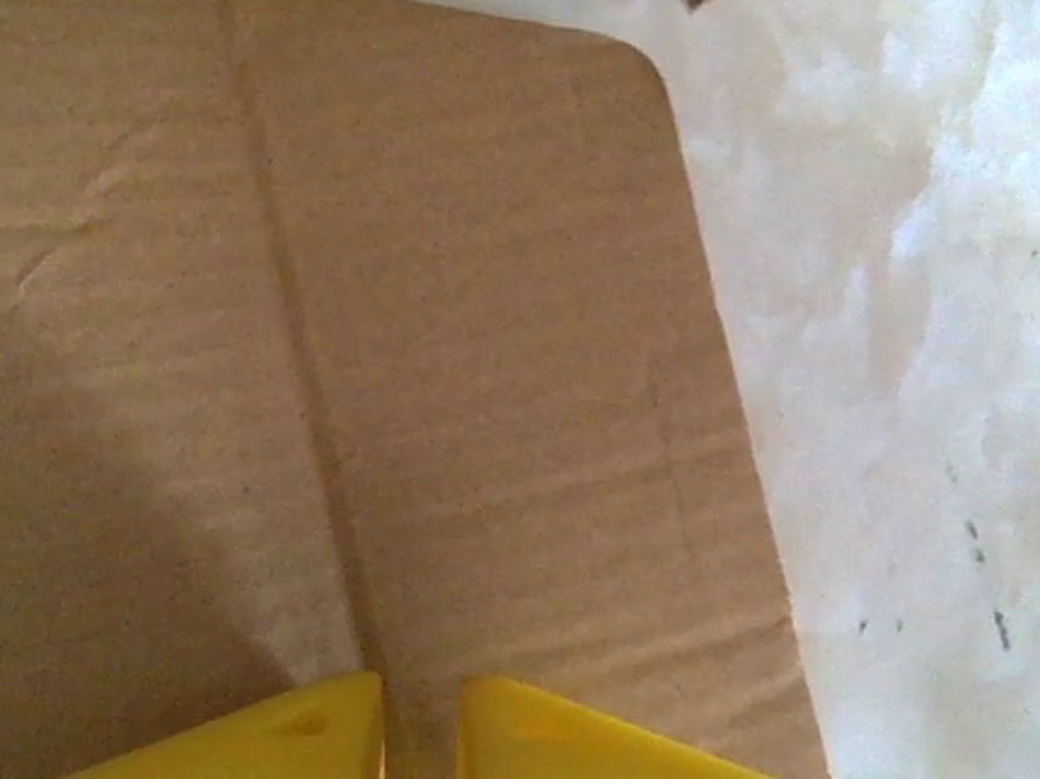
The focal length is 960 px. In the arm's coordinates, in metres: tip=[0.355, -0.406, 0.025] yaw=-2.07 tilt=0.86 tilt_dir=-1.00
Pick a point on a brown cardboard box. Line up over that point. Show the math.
Brown cardboard box: pixel (168, 332)
Spot straight below the gripper: (403, 720)
Offset right in the picture ≈ -0.026 m
Offset up in the picture ≈ 0.037 m
Picture right, in the arm's axes = (cos(yaw), sin(yaw)) = (cos(-2.07), sin(-2.07)) = (-0.479, -0.878)
Picture up, in the arm's axes = (-sin(yaw), cos(yaw)) = (0.878, -0.479)
Move = offset right × picture right + offset up × picture up = -0.026 × (-0.479, -0.878) + 0.037 × (0.878, -0.479) = (0.045, 0.005) m
Goal = tip + move = (0.355, -0.406) + (0.045, 0.005) = (0.400, -0.401) m
Distance to move = √(0.045² + 0.005²) = 0.045 m
Lined up already (within 0.02 m)? 0.045 ≥ 0.02, so no
